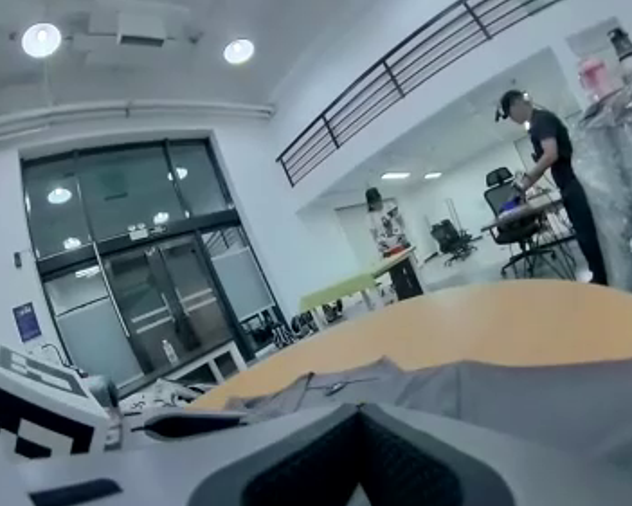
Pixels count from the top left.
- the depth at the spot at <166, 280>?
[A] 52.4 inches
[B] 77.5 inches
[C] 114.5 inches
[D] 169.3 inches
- [D] 169.3 inches
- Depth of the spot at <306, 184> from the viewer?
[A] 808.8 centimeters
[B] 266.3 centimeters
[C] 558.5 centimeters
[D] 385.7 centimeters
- [C] 558.5 centimeters
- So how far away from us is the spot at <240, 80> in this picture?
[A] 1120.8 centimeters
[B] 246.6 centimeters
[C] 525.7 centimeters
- [C] 525.7 centimeters
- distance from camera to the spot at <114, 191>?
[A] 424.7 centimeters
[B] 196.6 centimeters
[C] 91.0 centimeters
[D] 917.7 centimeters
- [A] 424.7 centimeters
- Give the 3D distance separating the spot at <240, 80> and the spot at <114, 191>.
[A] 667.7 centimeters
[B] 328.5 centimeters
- [B] 328.5 centimeters
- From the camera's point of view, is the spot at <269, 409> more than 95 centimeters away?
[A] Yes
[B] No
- [B] No
